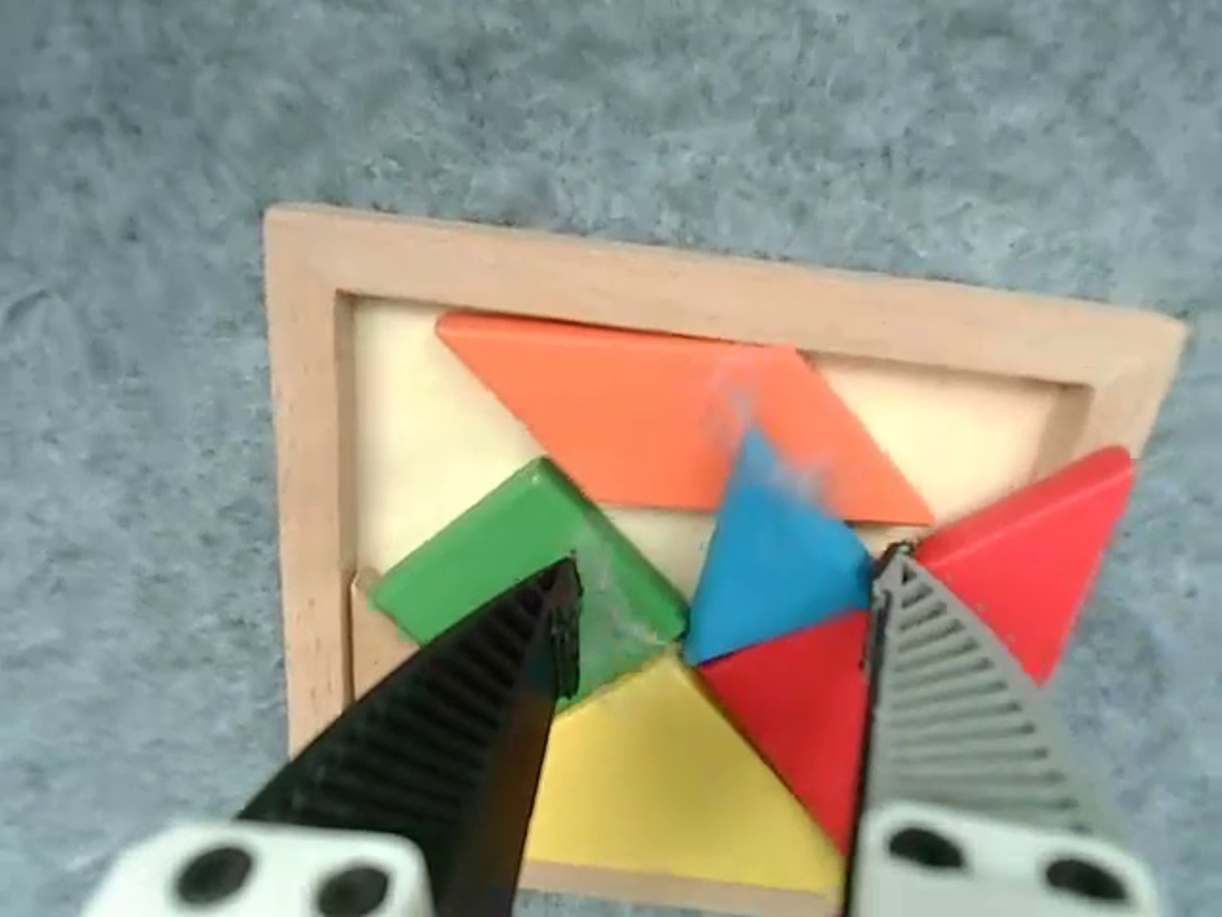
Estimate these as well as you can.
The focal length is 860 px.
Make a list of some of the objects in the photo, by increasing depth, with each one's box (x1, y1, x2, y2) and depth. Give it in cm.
- orange parallelogram block: [699, 447, 1132, 850], 11.7 cm
- red triangle block: [915, 447, 1134, 682], 11.7 cm
- orange parallelogram block: [437, 311, 932, 525], 12.0 cm
- blue triangle block: [684, 430, 873, 665], 12.5 cm
- green square block: [372, 458, 687, 709], 12.6 cm
- wooden puzzle tray: [265, 204, 1186, 915], 12.8 cm
- red triangle block: [699, 611, 867, 852], 13.6 cm
- yellow block: [527, 655, 842, 894], 14.6 cm

